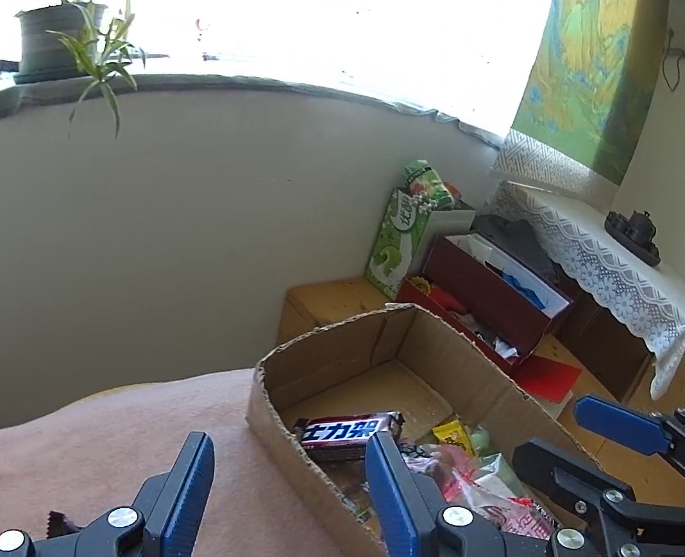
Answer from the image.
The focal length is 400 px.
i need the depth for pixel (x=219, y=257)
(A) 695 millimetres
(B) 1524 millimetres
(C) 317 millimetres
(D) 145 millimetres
A
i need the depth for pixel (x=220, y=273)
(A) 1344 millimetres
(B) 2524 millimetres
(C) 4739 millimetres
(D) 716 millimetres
D
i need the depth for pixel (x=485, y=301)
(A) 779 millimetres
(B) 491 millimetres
A
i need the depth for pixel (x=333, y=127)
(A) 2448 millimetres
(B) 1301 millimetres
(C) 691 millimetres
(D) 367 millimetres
C
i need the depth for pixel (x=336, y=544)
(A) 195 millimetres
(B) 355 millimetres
A
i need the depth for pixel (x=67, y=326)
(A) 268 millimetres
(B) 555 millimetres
B
